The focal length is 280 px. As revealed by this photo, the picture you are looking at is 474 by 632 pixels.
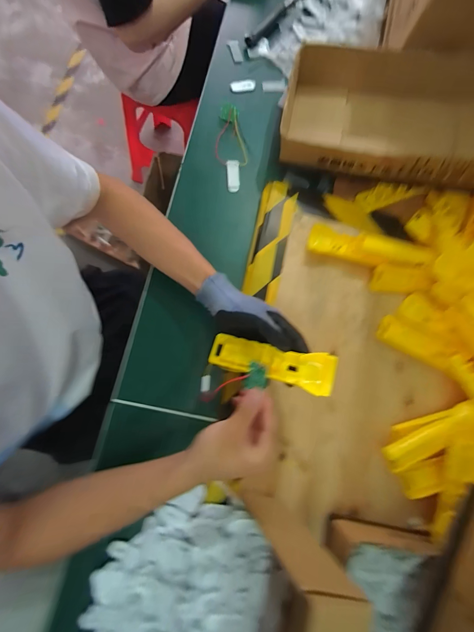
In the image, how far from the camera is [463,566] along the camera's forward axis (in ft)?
1.045

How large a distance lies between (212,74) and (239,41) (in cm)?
11.7

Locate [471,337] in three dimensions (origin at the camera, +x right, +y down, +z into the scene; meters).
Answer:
(0.374, 0.035, 0.449)

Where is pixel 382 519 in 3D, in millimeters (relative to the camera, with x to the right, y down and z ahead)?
(219, 307, 424)

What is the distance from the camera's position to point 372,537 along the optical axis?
1.195ft

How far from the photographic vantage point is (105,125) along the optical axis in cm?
141.1

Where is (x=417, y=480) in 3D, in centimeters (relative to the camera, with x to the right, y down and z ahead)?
(27.6, 25.3, 43.2)

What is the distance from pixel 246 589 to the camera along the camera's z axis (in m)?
0.331

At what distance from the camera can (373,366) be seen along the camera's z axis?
1.563 ft

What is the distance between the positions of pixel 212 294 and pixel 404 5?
72.7 cm

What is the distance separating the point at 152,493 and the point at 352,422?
31.3 cm

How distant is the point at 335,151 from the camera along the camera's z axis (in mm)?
460

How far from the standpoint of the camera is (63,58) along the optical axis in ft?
4.579

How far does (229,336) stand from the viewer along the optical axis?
1.318ft

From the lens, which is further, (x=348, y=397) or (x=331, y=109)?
(x=331, y=109)

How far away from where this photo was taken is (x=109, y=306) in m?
0.546

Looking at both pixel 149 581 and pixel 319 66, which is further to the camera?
pixel 319 66

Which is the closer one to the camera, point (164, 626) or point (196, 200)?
point (164, 626)

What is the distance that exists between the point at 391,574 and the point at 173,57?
116.8cm

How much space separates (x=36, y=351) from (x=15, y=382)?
0.119 feet

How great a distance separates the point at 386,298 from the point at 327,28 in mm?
612
